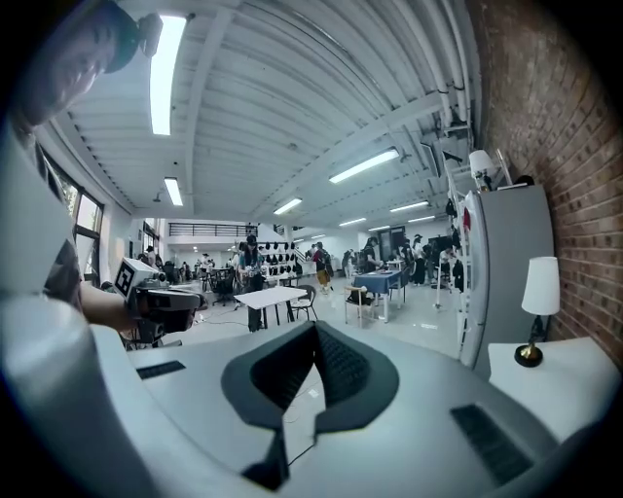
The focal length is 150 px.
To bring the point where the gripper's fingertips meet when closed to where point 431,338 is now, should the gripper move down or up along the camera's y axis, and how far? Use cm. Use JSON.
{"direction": "down", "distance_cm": 108.8}

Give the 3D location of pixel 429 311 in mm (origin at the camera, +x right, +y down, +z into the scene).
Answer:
(2108, 1142, 2206)

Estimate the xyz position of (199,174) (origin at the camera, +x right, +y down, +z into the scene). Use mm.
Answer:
(-2235, -1451, 2228)

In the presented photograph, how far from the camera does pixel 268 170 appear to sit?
2.591m

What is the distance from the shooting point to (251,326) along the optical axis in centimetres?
225.0

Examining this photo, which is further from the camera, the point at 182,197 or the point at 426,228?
the point at 426,228

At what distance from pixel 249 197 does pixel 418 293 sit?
518.2 centimetres

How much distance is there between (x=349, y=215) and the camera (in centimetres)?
498.9

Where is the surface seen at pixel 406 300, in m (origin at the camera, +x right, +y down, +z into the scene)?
(2.143, 1.183, 3.063)

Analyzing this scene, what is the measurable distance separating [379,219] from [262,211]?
12.673ft

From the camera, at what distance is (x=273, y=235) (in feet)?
17.516

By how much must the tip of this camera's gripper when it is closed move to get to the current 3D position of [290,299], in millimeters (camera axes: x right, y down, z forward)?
(-277, 514, 1532)

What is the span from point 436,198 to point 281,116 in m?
5.086

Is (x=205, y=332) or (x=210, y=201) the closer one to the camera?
(x=205, y=332)

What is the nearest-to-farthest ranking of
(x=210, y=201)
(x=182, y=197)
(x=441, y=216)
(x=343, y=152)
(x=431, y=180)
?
(x=343, y=152) → (x=182, y=197) → (x=431, y=180) → (x=210, y=201) → (x=441, y=216)

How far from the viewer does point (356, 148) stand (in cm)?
185.0

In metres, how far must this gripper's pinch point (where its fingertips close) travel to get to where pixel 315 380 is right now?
1.654

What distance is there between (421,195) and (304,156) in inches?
160.72

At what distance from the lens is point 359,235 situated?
5.014m

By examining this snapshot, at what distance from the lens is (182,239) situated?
4.385 m

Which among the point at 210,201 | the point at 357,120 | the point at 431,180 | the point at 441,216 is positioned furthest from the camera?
the point at 441,216

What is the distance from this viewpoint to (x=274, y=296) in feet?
5.698

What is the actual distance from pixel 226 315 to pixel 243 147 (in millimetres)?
3478

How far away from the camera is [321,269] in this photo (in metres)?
4.591

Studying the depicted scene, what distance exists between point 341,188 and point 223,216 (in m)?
3.794

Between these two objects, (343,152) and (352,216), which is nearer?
(343,152)

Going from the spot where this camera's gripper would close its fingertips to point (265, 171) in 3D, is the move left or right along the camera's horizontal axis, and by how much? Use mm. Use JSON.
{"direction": "left", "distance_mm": 973}
